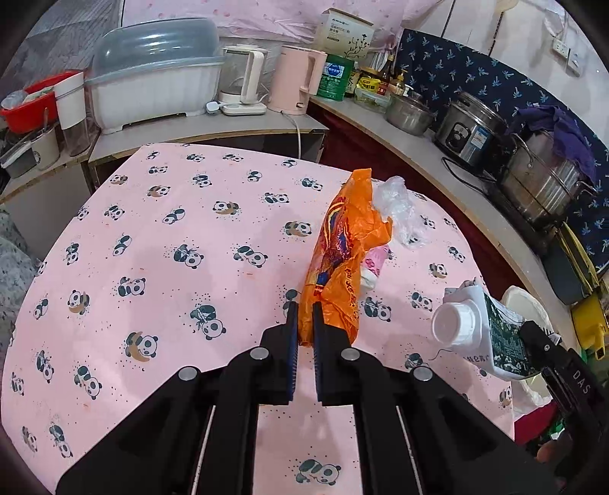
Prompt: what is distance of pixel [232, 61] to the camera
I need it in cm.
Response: 51.8 cm

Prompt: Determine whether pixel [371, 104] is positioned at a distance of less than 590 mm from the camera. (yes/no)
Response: no

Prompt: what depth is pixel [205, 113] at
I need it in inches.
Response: 22.6 in

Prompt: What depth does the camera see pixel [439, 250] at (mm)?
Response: 347 mm

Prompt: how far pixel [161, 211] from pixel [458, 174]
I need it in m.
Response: 0.759 m

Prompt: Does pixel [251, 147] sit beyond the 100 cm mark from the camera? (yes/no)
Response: no

